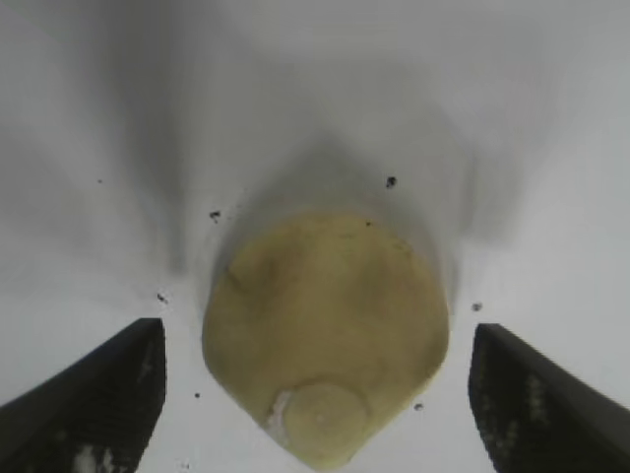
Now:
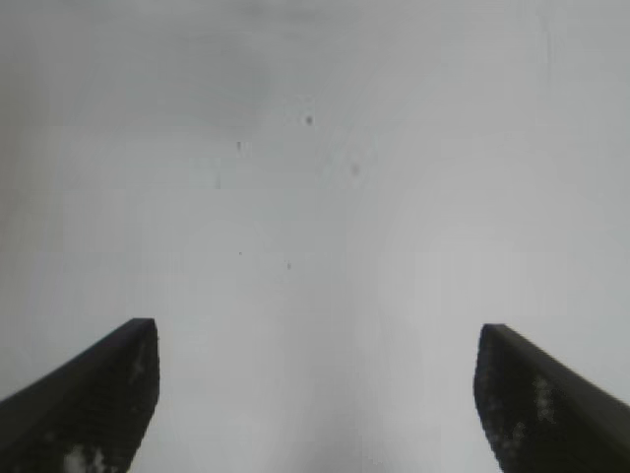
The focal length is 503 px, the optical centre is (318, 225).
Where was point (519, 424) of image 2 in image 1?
on the gripper
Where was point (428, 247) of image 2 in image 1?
out of view
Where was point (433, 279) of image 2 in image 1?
out of view
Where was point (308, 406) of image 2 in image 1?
out of view
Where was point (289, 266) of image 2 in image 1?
out of view
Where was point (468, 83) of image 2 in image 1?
out of view
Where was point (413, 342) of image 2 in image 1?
out of view
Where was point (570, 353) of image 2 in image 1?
out of view
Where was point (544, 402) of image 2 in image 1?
on the gripper
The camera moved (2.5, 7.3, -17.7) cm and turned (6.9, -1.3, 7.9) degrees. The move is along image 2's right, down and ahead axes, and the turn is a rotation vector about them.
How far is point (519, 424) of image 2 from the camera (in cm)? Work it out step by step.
In image 1: it moves with the camera, so can't triangulate
Estimated depth ≈ 10.1 cm
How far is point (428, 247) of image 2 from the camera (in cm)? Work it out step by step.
In image 1: out of view, so can't triangulate
Estimated depth ≈ 32.4 cm
